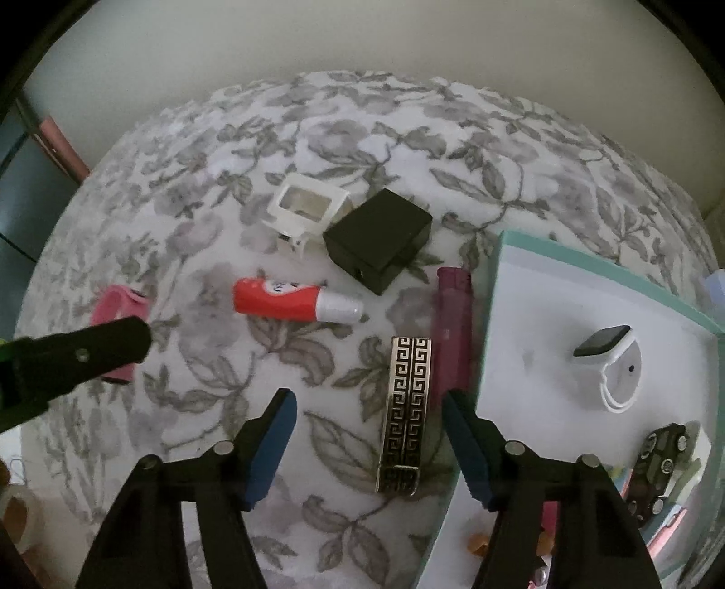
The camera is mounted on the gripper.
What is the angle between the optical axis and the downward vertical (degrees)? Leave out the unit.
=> 25
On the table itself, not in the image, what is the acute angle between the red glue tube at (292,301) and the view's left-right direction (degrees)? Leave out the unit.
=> 9
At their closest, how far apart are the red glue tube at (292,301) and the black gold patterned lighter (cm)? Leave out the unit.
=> 2.2
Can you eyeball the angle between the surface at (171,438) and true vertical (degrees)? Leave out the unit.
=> 90
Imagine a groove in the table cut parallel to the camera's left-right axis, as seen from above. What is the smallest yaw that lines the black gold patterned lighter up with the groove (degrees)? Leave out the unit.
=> 83
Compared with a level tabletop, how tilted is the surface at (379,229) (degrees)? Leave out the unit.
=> 5
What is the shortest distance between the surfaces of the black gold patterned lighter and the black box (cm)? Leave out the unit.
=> 2.9
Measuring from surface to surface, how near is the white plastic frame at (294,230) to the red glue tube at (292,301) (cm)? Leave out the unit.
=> 2.7
